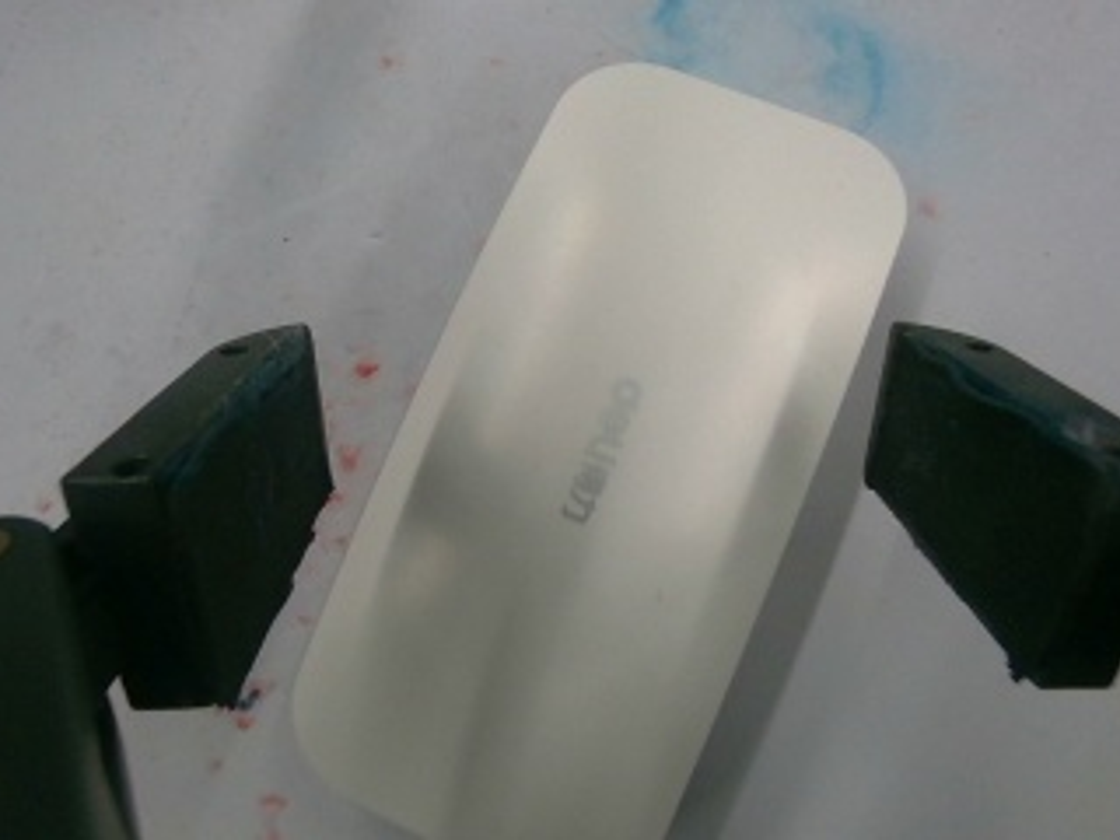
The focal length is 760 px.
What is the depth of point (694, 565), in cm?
12.3
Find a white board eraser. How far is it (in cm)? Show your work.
Location: (589, 495)
Endpoints: (419, 395), (785, 545)
Size in the image = √((785 - 419)² + (545 - 395)²) = 396 px
True size ≈ 6.7 cm
Distance from the camera = focal length · true size / size in the image = 760 · 6.7 / 396 = 12.9 cm
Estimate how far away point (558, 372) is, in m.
0.13
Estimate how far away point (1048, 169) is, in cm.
14.8
